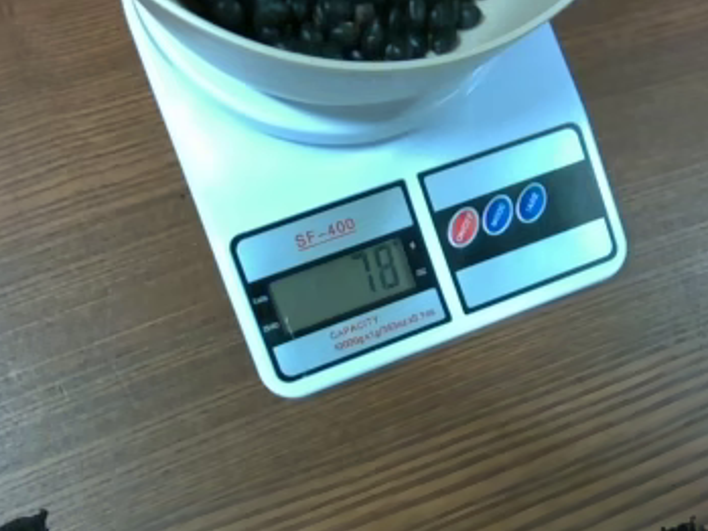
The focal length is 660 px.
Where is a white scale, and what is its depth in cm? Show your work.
Pixel: (390, 242)
Edge pixels: (195, 199), (564, 63)
Apparent size = sqrt((564 - 195)**2 + (199 - 63)**2) = 393 px
Real size ~ 14.9 cm
Depth = focal length * real size / apparent size = 660 * 14.9 / 393 = 25.0 cm
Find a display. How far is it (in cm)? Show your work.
Pixel: (364, 276)
Edge pixels: (278, 309), (407, 260)
Apparent size = sqrt((407 - 278)**2 + (309 - 260)**2) = 138 px
Real size ~ 5.0 cm
Depth = focal length * real size / apparent size = 660 * 5.0 / 138 = 23.9 cm
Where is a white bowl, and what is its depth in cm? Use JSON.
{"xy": [386, 80], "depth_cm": 17.1}
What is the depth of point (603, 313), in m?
0.274
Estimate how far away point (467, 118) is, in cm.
24.6
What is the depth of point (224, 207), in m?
0.232
